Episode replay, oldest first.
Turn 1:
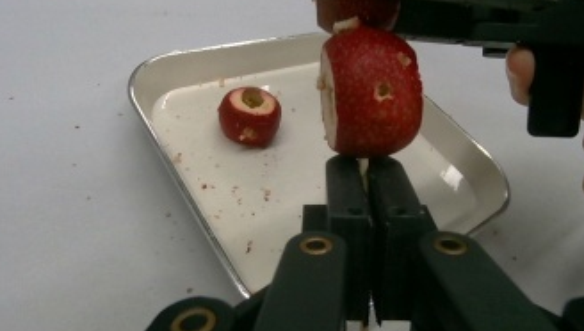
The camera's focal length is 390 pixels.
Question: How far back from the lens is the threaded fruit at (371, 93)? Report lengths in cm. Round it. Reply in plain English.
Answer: The threaded fruit at (371, 93) has a depth from the camera of 8cm.

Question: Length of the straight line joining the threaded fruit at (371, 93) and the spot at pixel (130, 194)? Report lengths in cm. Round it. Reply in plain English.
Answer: The distance of the threaded fruit at (371, 93) from the spot at pixel (130, 194) is about 12cm.

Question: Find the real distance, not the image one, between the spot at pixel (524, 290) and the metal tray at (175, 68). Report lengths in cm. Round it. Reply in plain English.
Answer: distance from the spot at pixel (524, 290) to the metal tray at (175, 68) is roughly 20cm

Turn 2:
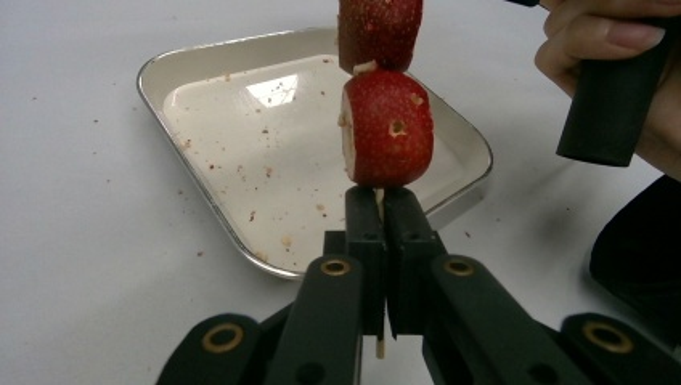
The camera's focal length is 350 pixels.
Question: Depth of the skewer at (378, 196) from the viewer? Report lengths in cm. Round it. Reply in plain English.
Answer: The depth at the skewer at (378, 196) is 10cm.

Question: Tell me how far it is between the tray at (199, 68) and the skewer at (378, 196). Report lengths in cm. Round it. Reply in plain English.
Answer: The straight-line distance between the tray at (199, 68) and the skewer at (378, 196) is 15cm.

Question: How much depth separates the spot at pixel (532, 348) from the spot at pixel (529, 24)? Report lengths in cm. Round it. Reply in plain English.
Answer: Along the optical axis, the spot at pixel (529, 24) is offset behind the spot at pixel (532, 348) by 33cm.

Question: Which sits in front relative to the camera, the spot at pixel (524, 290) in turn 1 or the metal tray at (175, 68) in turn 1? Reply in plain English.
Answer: Measured from the camera, the closer of the spot at pixel (524, 290) in turn 1 and the metal tray at (175, 68) in turn 1 is the spot at pixel (524, 290) in turn 1.

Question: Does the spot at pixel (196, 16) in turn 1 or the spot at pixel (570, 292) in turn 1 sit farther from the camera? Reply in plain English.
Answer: Given the spot at pixel (196, 16) in turn 1 and the spot at pixel (570, 292) in turn 1, the farther one from the lens is the spot at pixel (196, 16) in turn 1.

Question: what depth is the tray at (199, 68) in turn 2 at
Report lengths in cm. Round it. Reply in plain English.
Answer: By my estimate, the tray at (199, 68) in turn 2 is 20cm from the camera.

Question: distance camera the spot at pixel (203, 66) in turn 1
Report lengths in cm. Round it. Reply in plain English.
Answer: From the lens, the spot at pixel (203, 66) in turn 1 is about 21cm away.

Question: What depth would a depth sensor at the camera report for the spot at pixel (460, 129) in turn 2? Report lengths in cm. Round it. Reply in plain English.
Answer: The spot at pixel (460, 129) in turn 2 lies at roughly 21cm from the camera.

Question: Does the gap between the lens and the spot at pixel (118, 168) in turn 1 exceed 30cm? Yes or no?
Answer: No.

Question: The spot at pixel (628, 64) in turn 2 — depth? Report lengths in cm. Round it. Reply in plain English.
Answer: The spot at pixel (628, 64) in turn 2 has a depth from the camera of 12cm.

